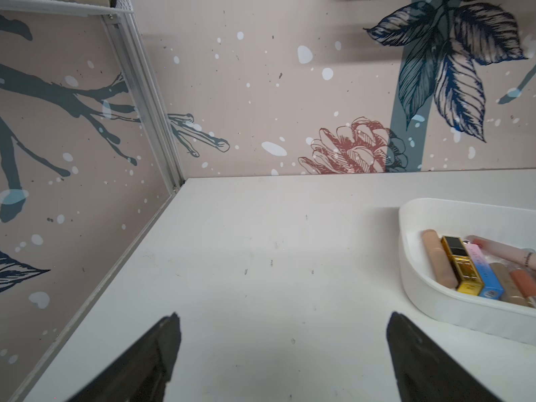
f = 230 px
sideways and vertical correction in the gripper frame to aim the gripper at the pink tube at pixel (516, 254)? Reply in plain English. The in-plane displacement from the gripper axis to the pink tube at pixel (516, 254) amounts to 30.2 cm to the right and 10.7 cm down.
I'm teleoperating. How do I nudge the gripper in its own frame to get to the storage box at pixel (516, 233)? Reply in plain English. The gripper should go 32.3 cm to the right, 9.6 cm down and 19.4 cm forward.
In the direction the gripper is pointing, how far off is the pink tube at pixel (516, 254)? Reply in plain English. Close to 16.6 cm.
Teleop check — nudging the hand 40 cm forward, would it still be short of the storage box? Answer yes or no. no
